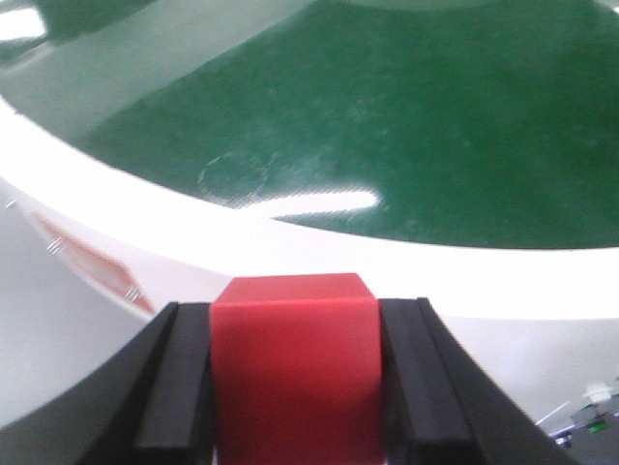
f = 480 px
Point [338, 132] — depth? The camera is 52.9cm from point [338, 132].
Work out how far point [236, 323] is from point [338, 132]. ~45.0cm
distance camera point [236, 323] It's roughly 9.6cm from the lens.
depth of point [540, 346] Approximately 37.7cm.
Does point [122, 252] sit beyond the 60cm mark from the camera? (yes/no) no
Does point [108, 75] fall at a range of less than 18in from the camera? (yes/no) no
